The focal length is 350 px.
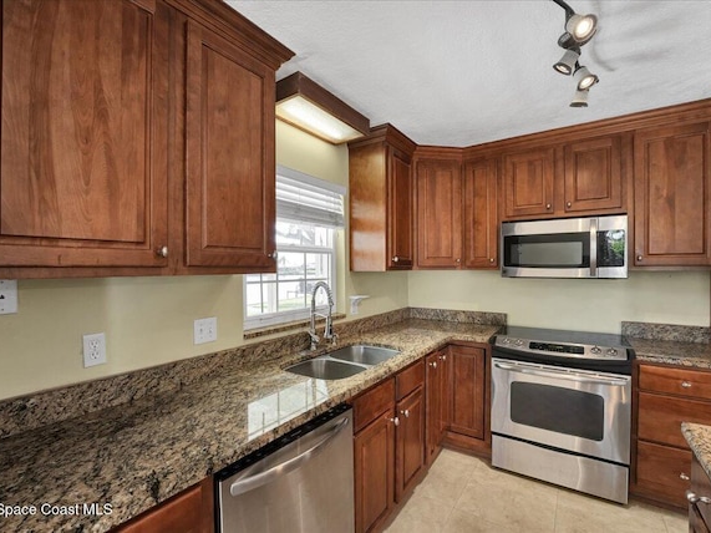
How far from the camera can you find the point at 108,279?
1310 mm

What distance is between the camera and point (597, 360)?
224 centimetres

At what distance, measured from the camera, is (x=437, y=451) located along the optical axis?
2670 millimetres

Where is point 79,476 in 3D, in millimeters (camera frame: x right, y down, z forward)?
(-712, 540, 869)

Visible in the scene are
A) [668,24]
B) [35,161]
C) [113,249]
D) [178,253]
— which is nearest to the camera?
[35,161]

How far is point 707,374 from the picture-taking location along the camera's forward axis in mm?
2037

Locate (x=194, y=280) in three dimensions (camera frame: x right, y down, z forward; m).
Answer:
(-0.76, 0.07, 1.62)

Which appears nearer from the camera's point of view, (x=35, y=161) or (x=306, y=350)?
(x=35, y=161)

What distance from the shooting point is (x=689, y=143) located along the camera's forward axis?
2282 mm

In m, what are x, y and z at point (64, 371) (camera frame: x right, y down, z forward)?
(-1.02, 0.37, 1.18)

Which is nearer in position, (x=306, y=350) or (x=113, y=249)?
(x=113, y=249)

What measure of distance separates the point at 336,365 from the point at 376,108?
1.62 m

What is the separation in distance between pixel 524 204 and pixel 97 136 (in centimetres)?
273

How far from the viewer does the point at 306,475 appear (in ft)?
4.34

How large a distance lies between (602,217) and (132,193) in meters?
2.77

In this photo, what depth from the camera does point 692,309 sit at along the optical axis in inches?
99.5

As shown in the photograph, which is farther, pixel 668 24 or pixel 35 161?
pixel 668 24

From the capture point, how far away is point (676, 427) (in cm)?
211

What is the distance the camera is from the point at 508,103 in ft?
7.17

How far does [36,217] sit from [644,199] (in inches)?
124

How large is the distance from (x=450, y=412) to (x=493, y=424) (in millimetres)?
336

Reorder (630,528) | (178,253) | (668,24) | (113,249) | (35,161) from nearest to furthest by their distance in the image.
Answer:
(35,161) < (113,249) < (178,253) < (668,24) < (630,528)

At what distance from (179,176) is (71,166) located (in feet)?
1.07
